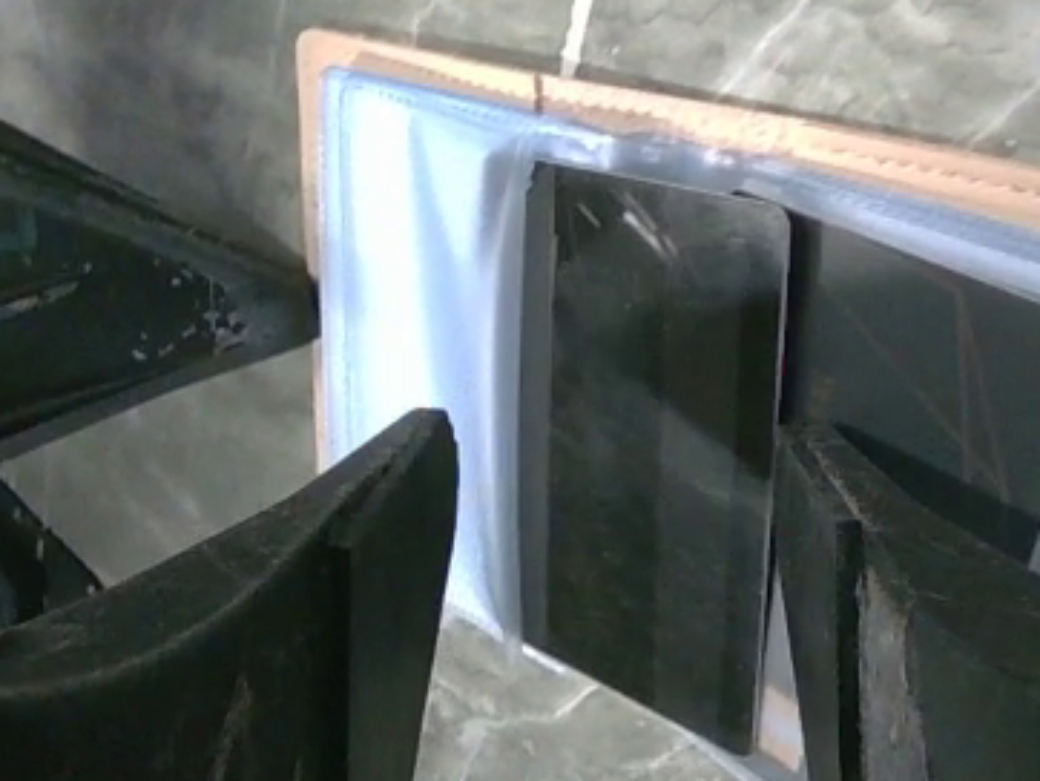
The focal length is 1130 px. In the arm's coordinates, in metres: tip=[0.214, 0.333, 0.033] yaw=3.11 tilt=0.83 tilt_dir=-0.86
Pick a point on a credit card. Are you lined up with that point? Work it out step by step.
Credit card: at (653, 455)
Where the gripper would land if lowered vertically: (707, 388)
Gap right in the picture ~ -0.009 m
Gap up in the picture ~ -0.012 m
Picture right, in the arm's axes = (cos(yaw), sin(yaw)) = (cos(3.11), sin(3.11)) = (-1.000, 0.032)
Picture up, in the arm's axes = (-sin(yaw), cos(yaw)) = (-0.032, -1.000)
Move = gap right * picture right + gap up * picture up = -0.009 * (-1.000, 0.032) + (-0.012) * (-0.032, -1.000) = (0.009, 0.012) m
Goal = tip + move = (0.214, 0.333) + (0.009, 0.012) = (0.223, 0.345) m
Length of the move = sqrt(0.009**2 + 0.012**2) = 0.015 m
Lined up (within 0.02 m)? 0.015 < 0.02, so yes
